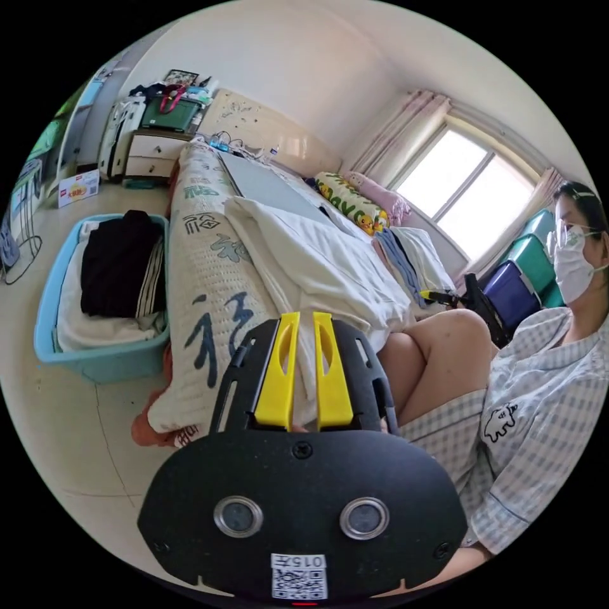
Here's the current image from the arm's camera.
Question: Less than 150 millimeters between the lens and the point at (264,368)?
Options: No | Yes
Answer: Yes

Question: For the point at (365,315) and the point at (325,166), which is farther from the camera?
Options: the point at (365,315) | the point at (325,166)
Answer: the point at (325,166)

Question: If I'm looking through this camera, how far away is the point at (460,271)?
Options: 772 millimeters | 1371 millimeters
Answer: 1371 millimeters

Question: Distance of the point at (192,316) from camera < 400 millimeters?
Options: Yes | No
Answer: Yes

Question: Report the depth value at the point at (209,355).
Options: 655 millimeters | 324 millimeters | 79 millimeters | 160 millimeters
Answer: 160 millimeters

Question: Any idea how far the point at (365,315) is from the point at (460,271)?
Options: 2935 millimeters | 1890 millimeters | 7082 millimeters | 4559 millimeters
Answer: 1890 millimeters

